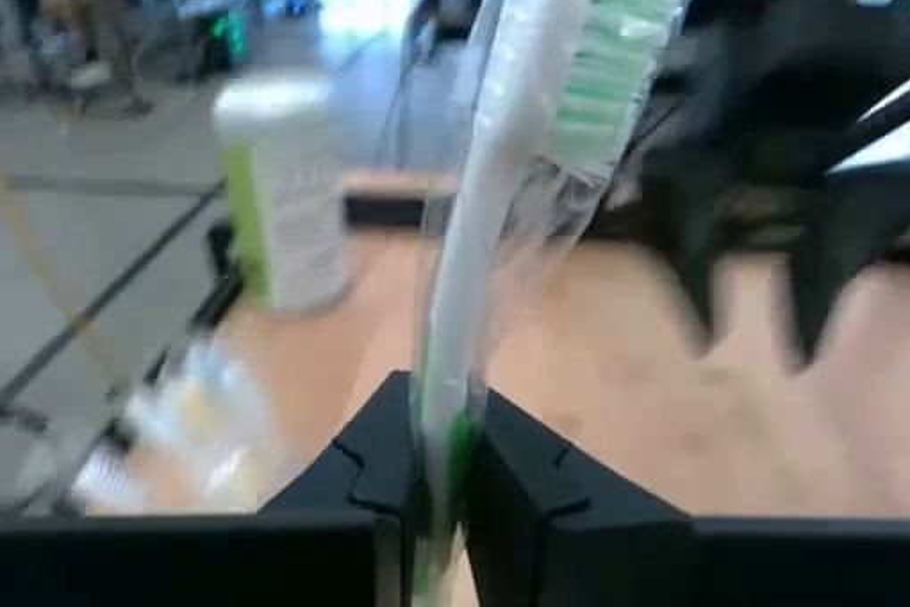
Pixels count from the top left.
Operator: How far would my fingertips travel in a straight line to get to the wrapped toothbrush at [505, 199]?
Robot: 4.4 centimetres
